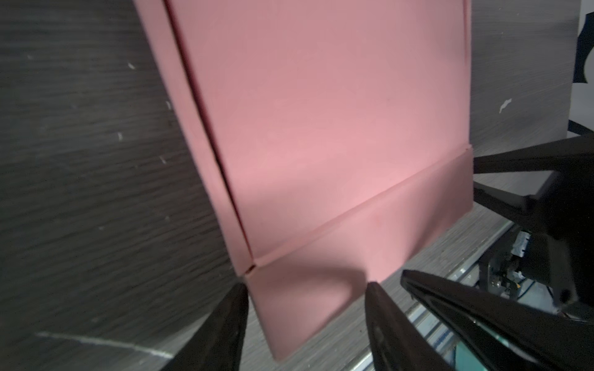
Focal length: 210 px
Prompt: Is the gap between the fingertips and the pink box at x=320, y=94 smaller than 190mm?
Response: Yes

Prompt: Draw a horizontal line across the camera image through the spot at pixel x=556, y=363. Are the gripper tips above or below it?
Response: Above

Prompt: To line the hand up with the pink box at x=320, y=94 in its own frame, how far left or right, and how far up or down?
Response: Right 6mm; up 80mm

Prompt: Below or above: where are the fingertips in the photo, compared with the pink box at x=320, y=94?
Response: Below

